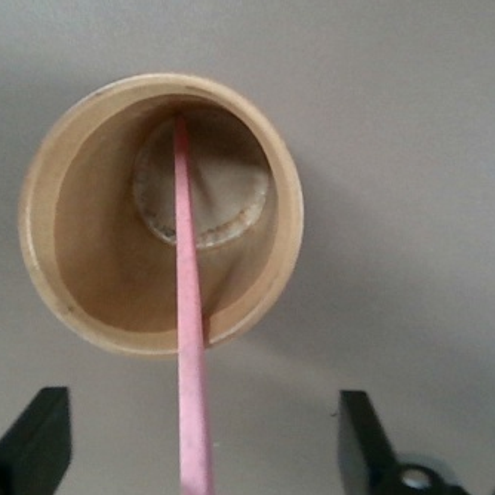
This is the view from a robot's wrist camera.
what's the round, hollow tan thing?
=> it looks like a cup or cylindrical container seen from above.
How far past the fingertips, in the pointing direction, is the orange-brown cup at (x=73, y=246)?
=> Roughly 2.6 cm.
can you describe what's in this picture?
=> a tan cup is seen from above on a plain grey surface with a long pink stick leaning into it, and dark gripper fingers show at the bottom corners.
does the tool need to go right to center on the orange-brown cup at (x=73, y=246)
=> No.
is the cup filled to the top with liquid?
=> no, you can see right down to the bottom of it.
